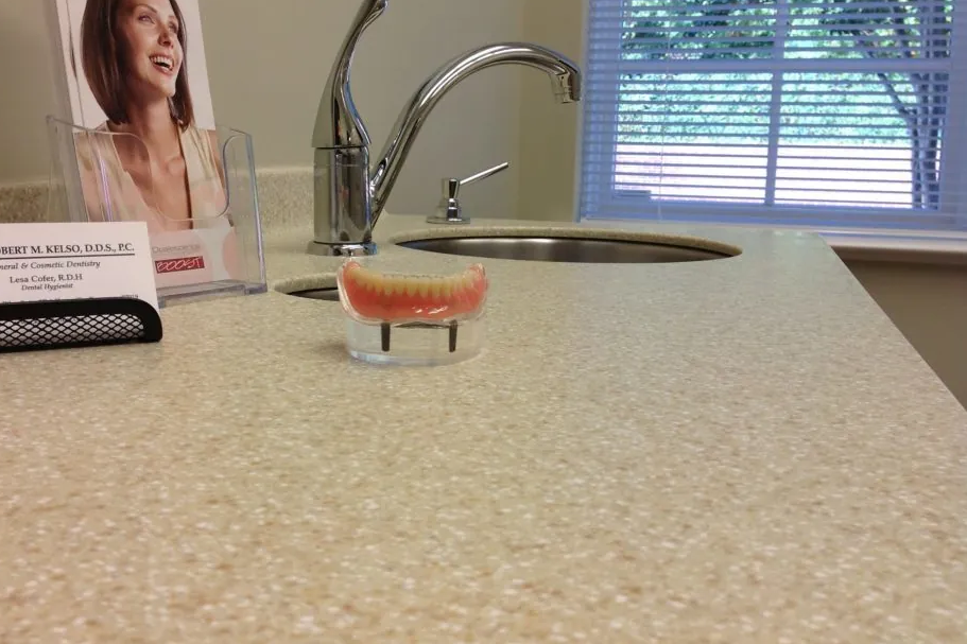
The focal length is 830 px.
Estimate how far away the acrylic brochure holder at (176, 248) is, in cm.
65.5
